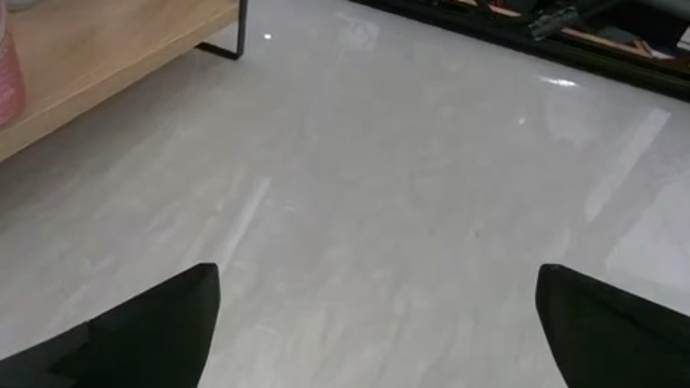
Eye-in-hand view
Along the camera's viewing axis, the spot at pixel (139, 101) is 12.2 inches out.
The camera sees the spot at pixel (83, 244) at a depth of 8.3 inches.
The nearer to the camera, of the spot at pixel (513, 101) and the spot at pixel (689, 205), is the spot at pixel (689, 205).
